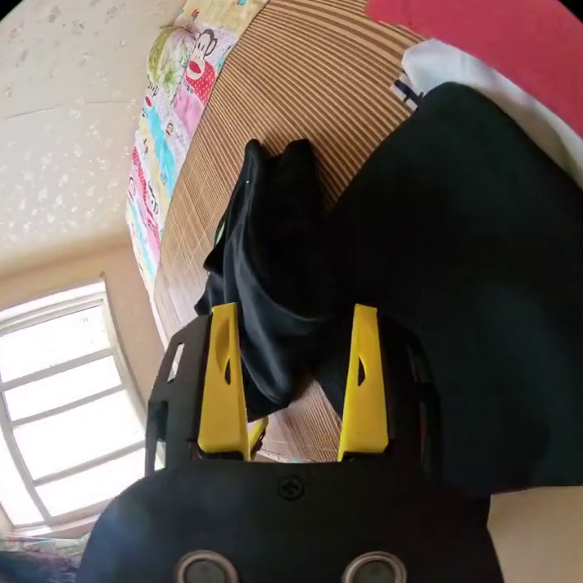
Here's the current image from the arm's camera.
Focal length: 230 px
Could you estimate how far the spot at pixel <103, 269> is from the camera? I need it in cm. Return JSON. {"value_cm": 159.8}
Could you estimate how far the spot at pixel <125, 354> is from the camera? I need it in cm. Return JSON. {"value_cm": 151.5}
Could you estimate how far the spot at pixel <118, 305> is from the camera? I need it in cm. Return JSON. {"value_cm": 159.6}
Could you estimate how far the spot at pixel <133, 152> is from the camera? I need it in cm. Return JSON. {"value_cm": 107.3}
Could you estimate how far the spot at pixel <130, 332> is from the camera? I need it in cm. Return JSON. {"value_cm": 159.1}
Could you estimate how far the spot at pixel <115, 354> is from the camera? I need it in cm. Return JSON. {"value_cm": 157.8}
